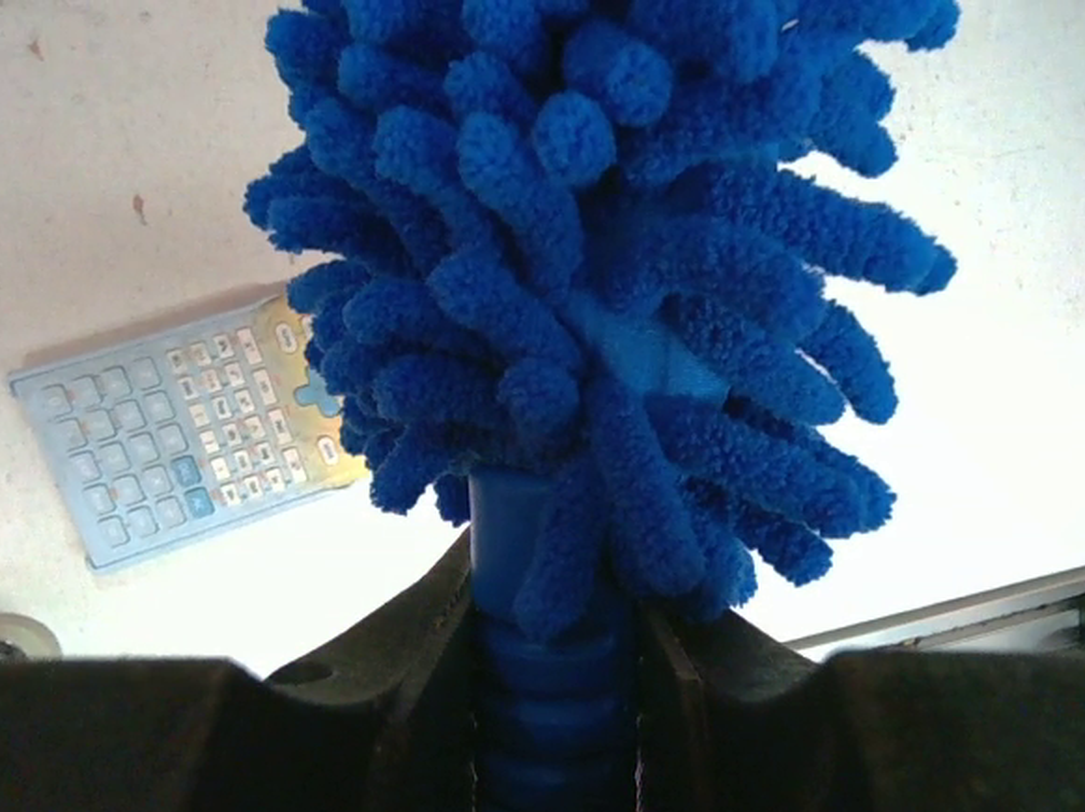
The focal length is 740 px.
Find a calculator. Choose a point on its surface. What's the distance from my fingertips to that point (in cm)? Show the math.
Where the fingertips would meet: at (555, 535), depth ~ 14.9 cm
Calculator: at (193, 430), depth ~ 27.6 cm
Ahead = object depth - fingertip depth = 27.6 - 14.9 = 12.7 cm
Right of the fingertips ~ -13.9 cm
Down from the fingertips ~ -2.4 cm
Distance = sqrt(ahead**2 + right**2 + down**2) = sqrt(12.7**2 + (-13.9)**2 + (-2.4)**2) = 19.0 cm
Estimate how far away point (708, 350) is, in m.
0.090
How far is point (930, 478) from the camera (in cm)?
38.0
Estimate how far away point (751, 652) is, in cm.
8.1
